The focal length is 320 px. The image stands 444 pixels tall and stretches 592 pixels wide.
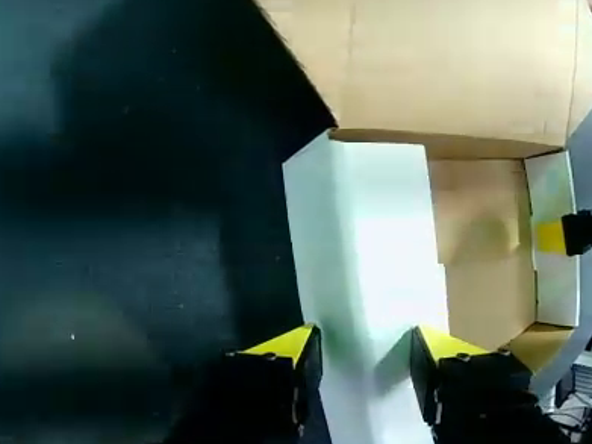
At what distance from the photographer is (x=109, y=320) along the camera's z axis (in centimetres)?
10.1

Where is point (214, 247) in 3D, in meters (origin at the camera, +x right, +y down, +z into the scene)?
(-0.031, 0.010, 0.117)

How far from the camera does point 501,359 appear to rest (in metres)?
0.068

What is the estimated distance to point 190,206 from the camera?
114 mm

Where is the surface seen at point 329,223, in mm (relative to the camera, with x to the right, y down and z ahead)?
(10, 0, 101)

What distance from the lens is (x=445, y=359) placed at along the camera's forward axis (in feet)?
0.245

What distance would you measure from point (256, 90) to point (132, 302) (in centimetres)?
9.4

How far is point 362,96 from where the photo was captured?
8.9 cm

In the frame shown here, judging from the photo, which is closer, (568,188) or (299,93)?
(299,93)

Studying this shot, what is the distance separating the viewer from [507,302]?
178 millimetres

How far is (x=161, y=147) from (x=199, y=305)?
5.9 cm

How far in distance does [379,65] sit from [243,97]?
0.058m

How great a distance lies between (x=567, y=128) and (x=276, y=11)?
18.6 cm

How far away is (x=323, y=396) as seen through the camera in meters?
0.127

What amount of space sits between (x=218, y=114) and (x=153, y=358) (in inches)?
3.77

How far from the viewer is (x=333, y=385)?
11.6 cm

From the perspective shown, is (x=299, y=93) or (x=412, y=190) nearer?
(x=412, y=190)

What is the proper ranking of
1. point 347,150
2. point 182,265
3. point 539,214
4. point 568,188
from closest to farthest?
1. point 347,150
2. point 182,265
3. point 568,188
4. point 539,214

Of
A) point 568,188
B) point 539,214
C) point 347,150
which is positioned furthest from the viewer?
point 539,214

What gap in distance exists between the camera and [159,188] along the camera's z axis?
110 mm

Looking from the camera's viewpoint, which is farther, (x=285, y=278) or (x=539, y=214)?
(x=539, y=214)

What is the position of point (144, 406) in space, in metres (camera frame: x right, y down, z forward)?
(-0.065, 0.073, 0.103)

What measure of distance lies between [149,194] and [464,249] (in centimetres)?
15.8
